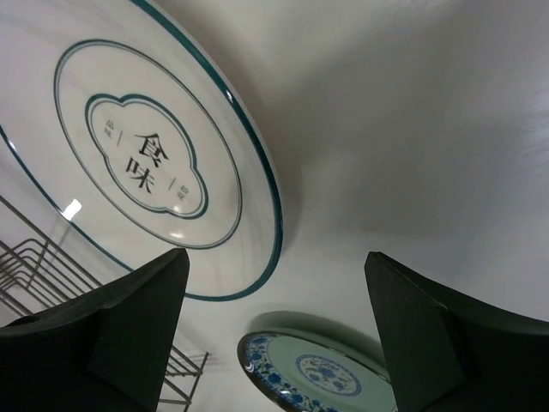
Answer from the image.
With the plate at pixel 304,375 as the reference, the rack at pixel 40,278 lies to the left in the picture.
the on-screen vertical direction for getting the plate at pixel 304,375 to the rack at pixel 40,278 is up
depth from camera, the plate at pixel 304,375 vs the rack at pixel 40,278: closer
